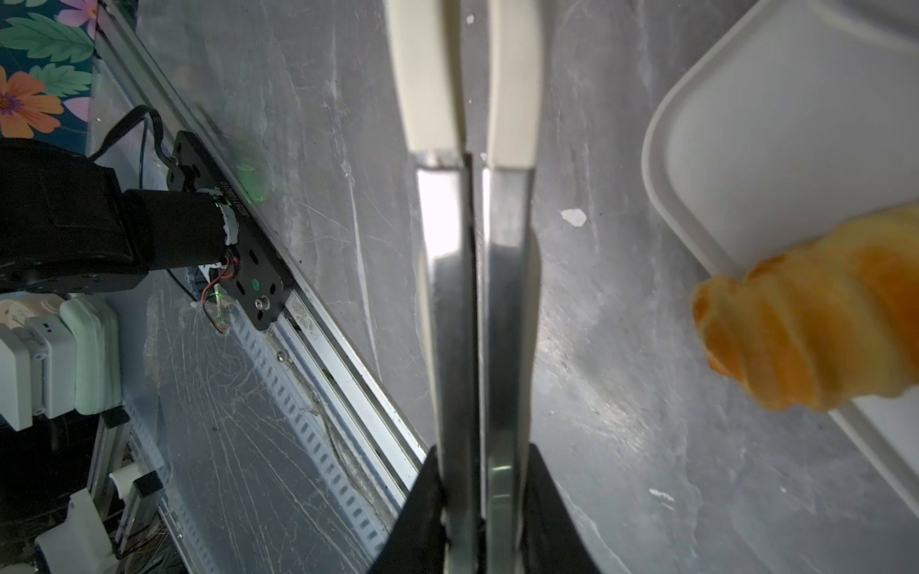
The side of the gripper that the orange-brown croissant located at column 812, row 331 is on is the right.
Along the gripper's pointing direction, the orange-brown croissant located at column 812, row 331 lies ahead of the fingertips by 2.4 centimetres.
